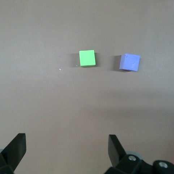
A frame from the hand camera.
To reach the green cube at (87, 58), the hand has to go right.
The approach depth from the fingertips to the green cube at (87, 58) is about 42 cm.
